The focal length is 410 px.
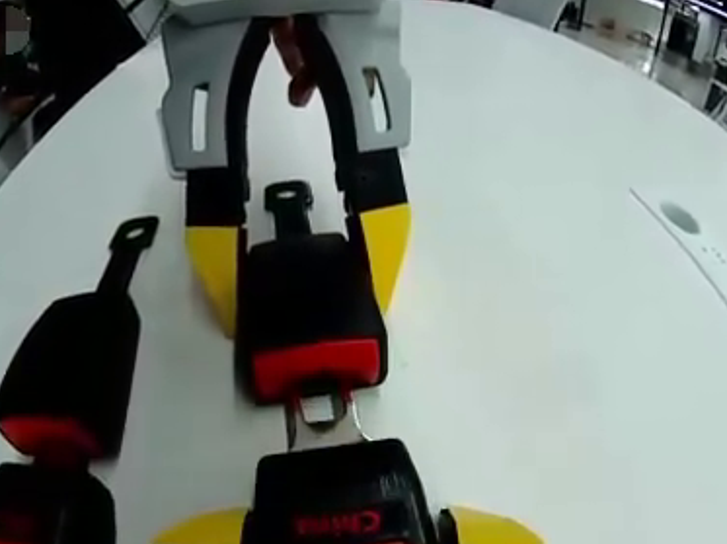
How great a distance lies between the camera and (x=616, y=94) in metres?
0.564

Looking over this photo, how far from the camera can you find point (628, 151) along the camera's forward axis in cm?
36.5

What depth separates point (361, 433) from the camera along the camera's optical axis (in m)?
0.136

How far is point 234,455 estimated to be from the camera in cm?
12.8

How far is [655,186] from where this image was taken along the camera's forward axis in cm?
30.9

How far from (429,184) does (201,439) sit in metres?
0.204

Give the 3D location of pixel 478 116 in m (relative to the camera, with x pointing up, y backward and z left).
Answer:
(0.154, -0.373, -0.112)

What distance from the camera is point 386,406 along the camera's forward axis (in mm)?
146

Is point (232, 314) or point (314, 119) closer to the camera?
point (232, 314)

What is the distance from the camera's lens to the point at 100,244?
0.217 m

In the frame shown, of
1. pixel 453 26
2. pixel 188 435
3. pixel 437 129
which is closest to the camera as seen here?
pixel 188 435

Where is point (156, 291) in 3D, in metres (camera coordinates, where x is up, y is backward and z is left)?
(-0.007, -0.187, 0.102)

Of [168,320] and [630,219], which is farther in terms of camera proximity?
[630,219]

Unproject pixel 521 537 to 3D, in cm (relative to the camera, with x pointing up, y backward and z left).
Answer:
(-6.1, -7.9, -4.0)

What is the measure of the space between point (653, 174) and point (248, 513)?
0.434 metres

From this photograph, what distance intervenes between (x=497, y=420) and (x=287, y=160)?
222mm

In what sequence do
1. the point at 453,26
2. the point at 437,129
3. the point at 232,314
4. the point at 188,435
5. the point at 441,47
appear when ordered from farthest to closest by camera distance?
1. the point at 453,26
2. the point at 441,47
3. the point at 437,129
4. the point at 232,314
5. the point at 188,435

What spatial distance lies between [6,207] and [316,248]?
319 mm

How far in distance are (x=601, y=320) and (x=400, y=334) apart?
0.105 meters

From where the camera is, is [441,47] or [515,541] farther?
[441,47]

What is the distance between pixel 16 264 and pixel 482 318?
0.289 metres

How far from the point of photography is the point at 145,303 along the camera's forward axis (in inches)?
7.13

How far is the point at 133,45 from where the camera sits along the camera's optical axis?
87.9 centimetres
